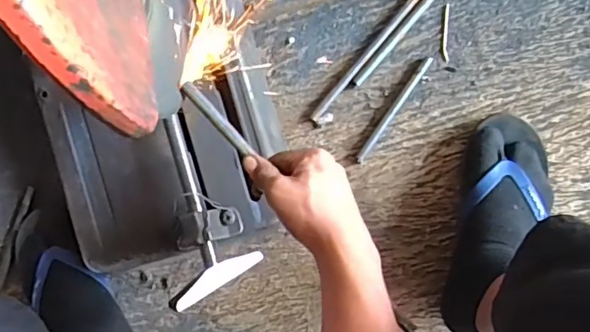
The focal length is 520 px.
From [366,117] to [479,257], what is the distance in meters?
0.23

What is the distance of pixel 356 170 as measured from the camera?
2.155 feet

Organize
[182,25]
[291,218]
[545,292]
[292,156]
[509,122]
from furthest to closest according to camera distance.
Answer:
1. [509,122]
2. [182,25]
3. [292,156]
4. [291,218]
5. [545,292]

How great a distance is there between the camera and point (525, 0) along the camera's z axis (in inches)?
24.83

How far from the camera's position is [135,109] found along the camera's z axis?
0.33m

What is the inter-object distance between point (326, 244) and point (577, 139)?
40.1 centimetres

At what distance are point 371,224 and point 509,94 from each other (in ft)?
0.76

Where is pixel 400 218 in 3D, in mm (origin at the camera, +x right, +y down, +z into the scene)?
(133, 66, 641)

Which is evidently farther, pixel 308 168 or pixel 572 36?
pixel 572 36

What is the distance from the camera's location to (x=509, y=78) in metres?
0.63

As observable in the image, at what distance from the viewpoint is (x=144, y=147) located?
63.1 centimetres

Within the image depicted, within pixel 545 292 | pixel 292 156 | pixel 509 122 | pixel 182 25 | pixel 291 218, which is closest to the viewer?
pixel 545 292

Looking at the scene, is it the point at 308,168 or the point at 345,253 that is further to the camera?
the point at 308,168

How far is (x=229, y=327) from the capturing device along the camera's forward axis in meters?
0.67

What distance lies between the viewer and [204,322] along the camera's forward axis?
0.67 meters

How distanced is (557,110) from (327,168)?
35.3cm

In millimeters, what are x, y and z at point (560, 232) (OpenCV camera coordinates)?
(207, 52, 388)

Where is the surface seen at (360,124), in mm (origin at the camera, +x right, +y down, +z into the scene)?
(84, -51, 658)

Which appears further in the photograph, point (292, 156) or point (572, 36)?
point (572, 36)

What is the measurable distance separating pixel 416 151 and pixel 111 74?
0.42 m

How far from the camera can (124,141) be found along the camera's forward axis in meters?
0.64

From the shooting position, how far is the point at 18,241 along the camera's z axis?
2.288ft

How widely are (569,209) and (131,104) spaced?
0.52 m
